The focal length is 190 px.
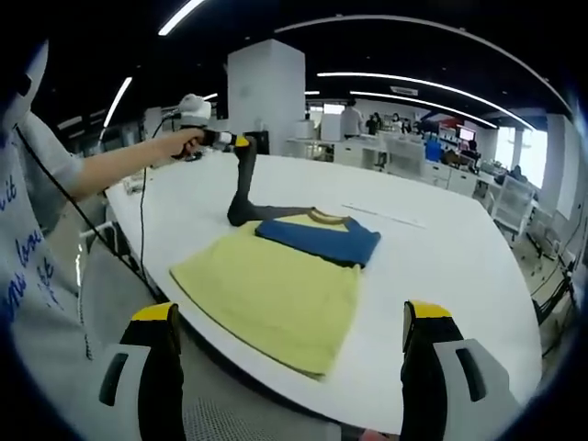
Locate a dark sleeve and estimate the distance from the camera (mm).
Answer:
(244, 187), 504 mm

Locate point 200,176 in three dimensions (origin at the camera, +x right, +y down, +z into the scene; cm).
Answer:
(-52.5, -25.3, 101.8)

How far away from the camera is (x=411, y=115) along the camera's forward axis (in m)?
5.090

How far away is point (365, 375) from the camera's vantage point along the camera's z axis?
0.610ft

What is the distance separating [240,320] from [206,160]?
1516 millimetres

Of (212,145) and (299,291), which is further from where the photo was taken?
(212,145)

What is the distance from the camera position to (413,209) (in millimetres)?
638

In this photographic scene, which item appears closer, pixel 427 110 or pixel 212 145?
pixel 212 145

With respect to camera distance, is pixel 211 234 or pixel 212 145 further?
pixel 211 234

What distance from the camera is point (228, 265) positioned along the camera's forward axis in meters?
0.388

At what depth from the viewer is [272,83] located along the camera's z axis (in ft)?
8.091

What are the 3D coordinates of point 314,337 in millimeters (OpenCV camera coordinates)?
(34, 173, 248)

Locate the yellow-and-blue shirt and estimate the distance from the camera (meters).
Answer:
[286, 277], 0.365 meters

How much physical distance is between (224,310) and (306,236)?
269 millimetres

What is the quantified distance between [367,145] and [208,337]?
264.9 centimetres

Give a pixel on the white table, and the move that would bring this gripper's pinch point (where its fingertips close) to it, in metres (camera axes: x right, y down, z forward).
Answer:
(441,265), offset (0.353, 0.055, 0.232)

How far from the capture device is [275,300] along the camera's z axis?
314 millimetres

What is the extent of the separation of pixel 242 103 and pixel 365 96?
5051mm

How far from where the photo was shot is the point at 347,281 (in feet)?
1.135

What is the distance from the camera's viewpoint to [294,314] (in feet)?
0.947
